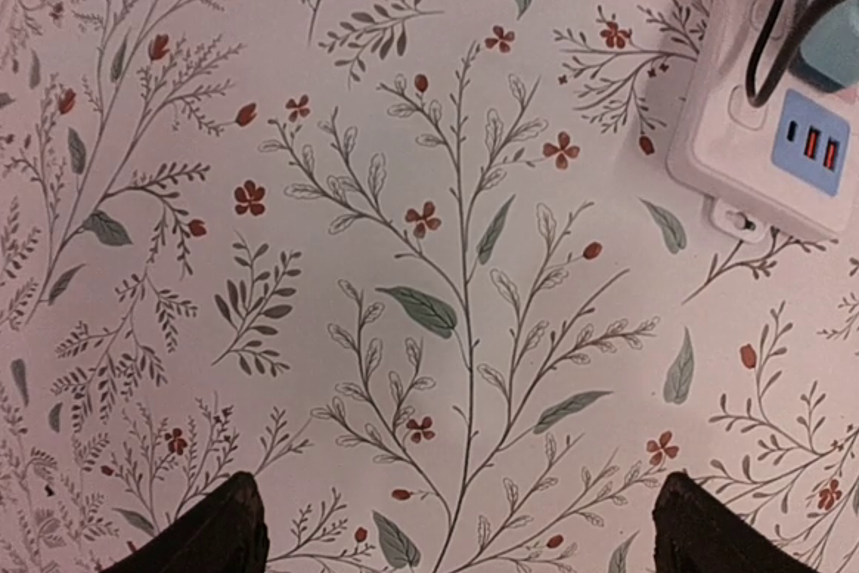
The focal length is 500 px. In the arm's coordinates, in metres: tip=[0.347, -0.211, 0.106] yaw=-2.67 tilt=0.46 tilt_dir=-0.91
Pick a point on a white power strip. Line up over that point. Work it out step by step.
White power strip: at (725, 138)
Spot straight below the gripper: (483, 383)
Offset right in the image: about 0.090 m
Offset up in the image: about 0.095 m
Image right, in the arm's axes = (cos(yaw), sin(yaw)) = (cos(-2.67), sin(-2.67)) = (-0.891, -0.454)
Image up, in the arm's axes = (-sin(yaw), cos(yaw)) = (0.454, -0.891)
Move = offset right * image right + offset up * image up = 0.090 * (-0.891, -0.454) + 0.095 * (0.454, -0.891) = (-0.037, -0.126) m
New position = tip + move = (0.347, -0.211) + (-0.037, -0.126) = (0.310, -0.337) m
Distance to move = sqrt((-0.037)^2 + (-0.126)^2) = 0.131 m
Lined up before moving (within 0.02 m)? 0.131 >= 0.02, so no
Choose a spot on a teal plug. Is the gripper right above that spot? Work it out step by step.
Teal plug: at (847, 47)
Spot straight below the gripper: (483, 383)
Offset right in the image: about 0.127 m
Offset up in the image: about 0.121 m
Image right, in the arm's axes = (cos(yaw), sin(yaw)) = (cos(-2.67), sin(-2.67)) = (-0.891, -0.454)
Image up, in the arm's axes = (-sin(yaw), cos(yaw)) = (0.454, -0.891)
Move = offset right * image right + offset up * image up = 0.127 * (-0.891, -0.454) + 0.121 * (0.454, -0.891) = (-0.058, -0.165) m
New position = tip + move = (0.347, -0.211) + (-0.058, -0.165) = (0.289, -0.376) m
Distance to move = sqrt((-0.058)^2 + (-0.165)^2) = 0.175 m
Lined up (within 0.02 m)? 0.175 >= 0.02, so no
